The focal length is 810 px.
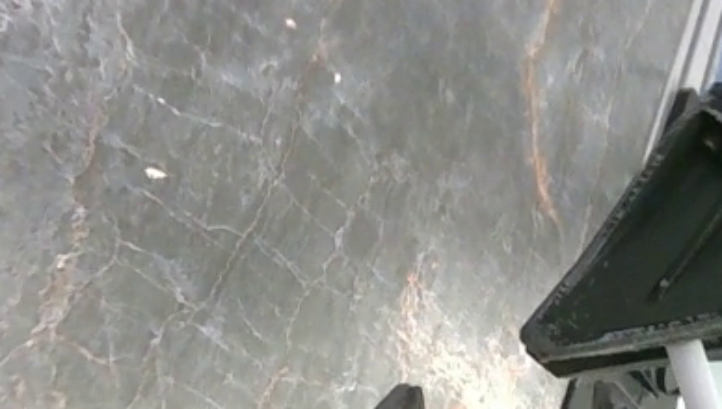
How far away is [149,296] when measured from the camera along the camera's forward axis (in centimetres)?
22.9

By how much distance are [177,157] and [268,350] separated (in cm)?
6.3

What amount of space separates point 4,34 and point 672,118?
398 mm

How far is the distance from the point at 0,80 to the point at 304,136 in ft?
0.302

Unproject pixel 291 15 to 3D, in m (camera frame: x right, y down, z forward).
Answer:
(-0.021, -0.060, 0.276)

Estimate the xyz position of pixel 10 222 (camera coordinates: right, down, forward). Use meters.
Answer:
(-0.080, 0.005, 0.206)

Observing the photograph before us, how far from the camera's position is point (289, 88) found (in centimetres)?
27.2

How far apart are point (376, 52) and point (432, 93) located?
3.2 cm

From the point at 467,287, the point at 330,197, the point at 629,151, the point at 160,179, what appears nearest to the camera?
the point at 160,179

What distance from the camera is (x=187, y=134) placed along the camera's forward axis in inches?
9.59

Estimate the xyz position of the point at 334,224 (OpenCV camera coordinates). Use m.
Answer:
(-0.008, 0.007, 0.280)

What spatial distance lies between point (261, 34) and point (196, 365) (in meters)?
0.104

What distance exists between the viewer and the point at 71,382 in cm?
21.1

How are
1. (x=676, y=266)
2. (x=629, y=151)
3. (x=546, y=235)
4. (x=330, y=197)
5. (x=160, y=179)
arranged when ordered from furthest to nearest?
(x=629, y=151), (x=546, y=235), (x=330, y=197), (x=160, y=179), (x=676, y=266)

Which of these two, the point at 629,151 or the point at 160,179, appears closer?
the point at 160,179

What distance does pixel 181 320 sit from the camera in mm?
235

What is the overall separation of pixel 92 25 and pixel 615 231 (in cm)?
14.6

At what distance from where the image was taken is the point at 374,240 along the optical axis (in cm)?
29.3

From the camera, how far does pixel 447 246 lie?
12.66 inches

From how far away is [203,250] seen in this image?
243 millimetres

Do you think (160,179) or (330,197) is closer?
(160,179)

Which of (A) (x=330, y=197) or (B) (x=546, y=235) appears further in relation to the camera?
(B) (x=546, y=235)

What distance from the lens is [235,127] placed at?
0.256m
